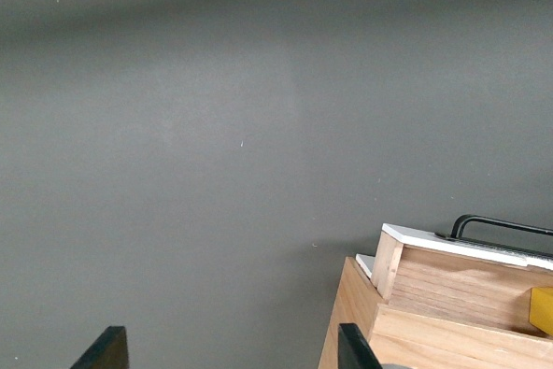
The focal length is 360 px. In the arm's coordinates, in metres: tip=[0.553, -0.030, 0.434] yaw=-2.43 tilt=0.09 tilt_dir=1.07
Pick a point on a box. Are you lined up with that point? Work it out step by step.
Box: pixel (404, 357)
Going straight down, the gripper lands at: (272, 217)
Offset right in the image ≈ 0.153 m
Offset up in the image ≈ -0.132 m
Image right, in the arm's axes = (cos(yaw), sin(yaw)) = (cos(-2.43), sin(-2.43)) = (-0.757, -0.653)
Image up, in the arm's axes = (-sin(yaw), cos(yaw)) = (0.653, -0.757)
Move = offset right × image right + offset up × image up = 0.153 × (-0.757, -0.653) + (-0.132) × (0.653, -0.757) = (-0.202, 0.000) m
New position = tip + move = (0.553, -0.030) + (-0.202, 0.000) = (0.351, -0.030) m
Distance to move = √((-0.202)² + 0.000²) = 0.202 m
Lined up (within 0.02 m)? 0.202 ≥ 0.02, so no
